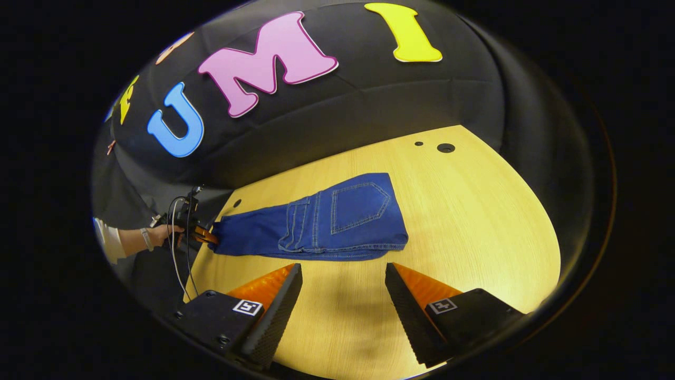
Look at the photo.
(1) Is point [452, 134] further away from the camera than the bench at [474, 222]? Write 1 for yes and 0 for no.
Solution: 1
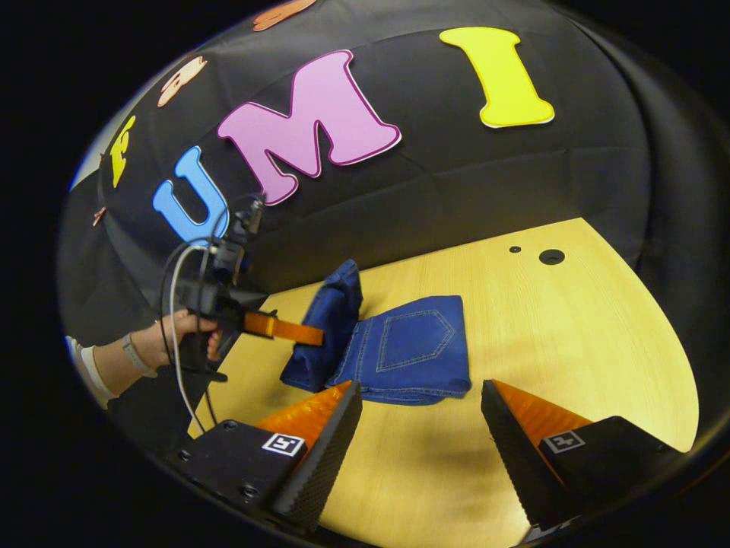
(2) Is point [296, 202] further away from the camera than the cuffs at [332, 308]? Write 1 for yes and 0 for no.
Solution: 1
